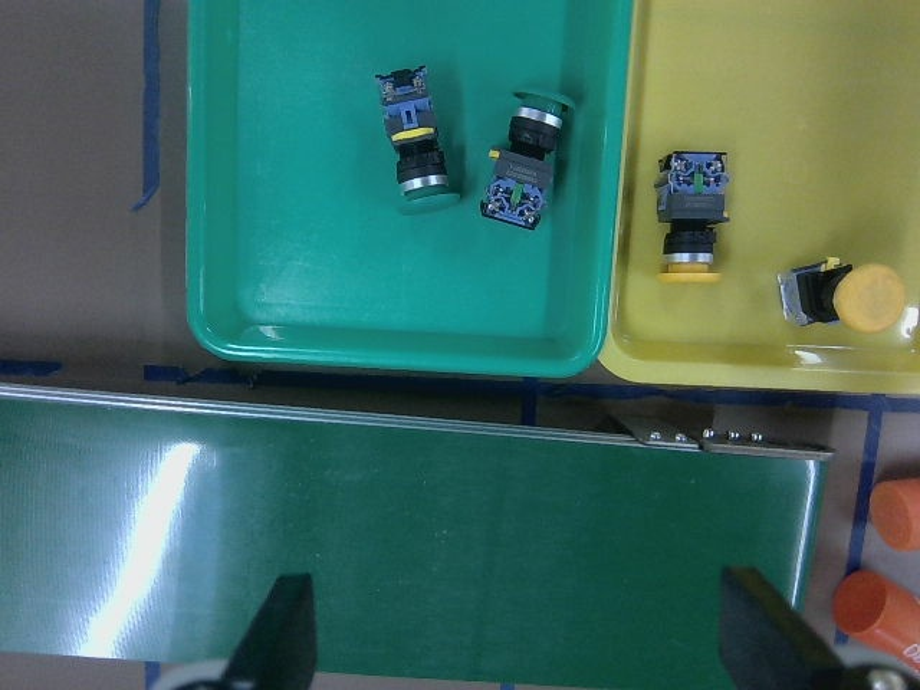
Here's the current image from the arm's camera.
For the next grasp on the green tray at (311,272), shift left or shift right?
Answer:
left
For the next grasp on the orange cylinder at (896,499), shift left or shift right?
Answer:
right
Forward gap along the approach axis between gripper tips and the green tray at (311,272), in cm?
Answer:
26.8 centimetres
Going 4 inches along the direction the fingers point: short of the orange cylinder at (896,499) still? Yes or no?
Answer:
yes
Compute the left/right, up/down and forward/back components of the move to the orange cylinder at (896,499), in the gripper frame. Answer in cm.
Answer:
right: 27.4 centimetres, down: 7.5 centimetres and forward: 27.4 centimetres
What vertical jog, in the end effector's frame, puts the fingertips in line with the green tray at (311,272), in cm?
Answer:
up: 7.4 centimetres
